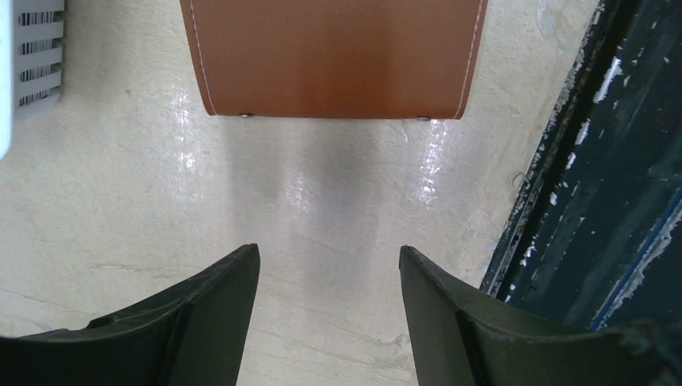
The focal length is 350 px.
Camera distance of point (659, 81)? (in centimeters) 14.4
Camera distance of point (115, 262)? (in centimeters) 18.7
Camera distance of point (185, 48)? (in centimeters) 13.8
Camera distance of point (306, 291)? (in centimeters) 20.0
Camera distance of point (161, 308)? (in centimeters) 8.1
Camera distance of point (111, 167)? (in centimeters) 16.1
